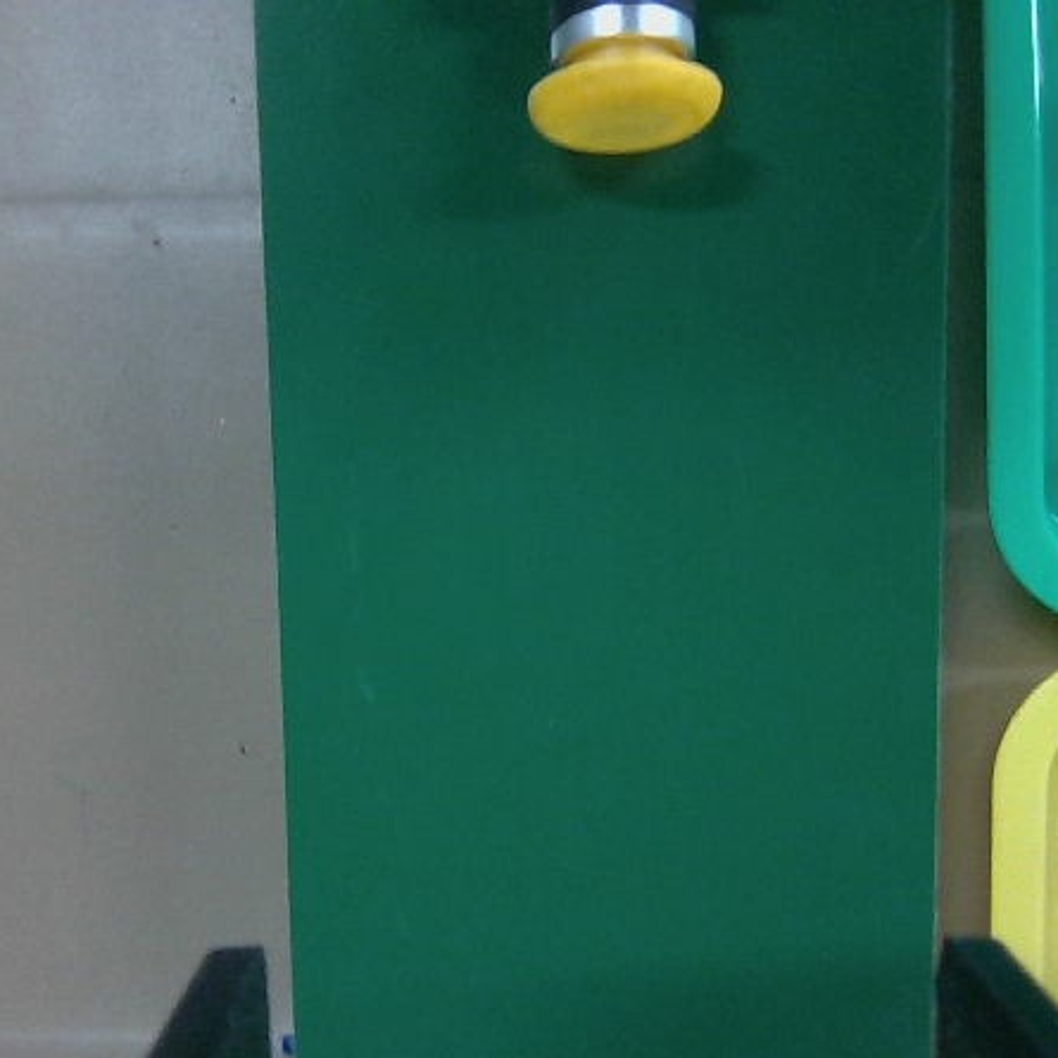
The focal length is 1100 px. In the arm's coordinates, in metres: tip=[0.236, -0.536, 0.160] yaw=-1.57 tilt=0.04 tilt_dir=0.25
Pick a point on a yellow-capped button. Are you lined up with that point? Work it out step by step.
Yellow-capped button: pixel (624, 96)
Spot straight below the gripper: (575, 805)
Error right in the image ≈ 0.011 m
Error up in the image ≈ 0.147 m
Image right, in the arm's axes = (cos(yaw), sin(yaw)) = (cos(-1.57), sin(-1.57)) = (0.001, -1.000)
Image up, in the arm's axes = (-sin(yaw), cos(yaw)) = (1.000, 0.001)
Move = error right × image right + error up × image up = 0.011 × (0.001, -1.000) + 0.147 × (1.000, 0.001) = (0.147, -0.011) m
Goal = tip + move = (0.236, -0.536) + (0.147, -0.011) = (0.383, -0.547) m
Length of the move = √(0.147² + (-0.011)²) = 0.147 m
Lined up (within 0.02 m)? 0.147 ≥ 0.02, so no
